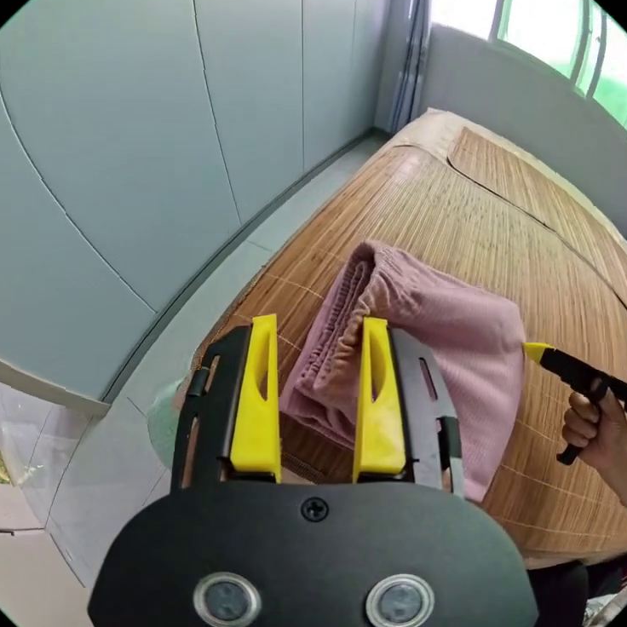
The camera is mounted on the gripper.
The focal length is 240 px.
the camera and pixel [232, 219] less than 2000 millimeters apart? Yep
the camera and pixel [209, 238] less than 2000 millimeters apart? Yep
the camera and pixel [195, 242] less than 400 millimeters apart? Nope
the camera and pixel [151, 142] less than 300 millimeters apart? Nope
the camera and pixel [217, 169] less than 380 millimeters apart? Nope
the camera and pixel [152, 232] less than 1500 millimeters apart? Yep
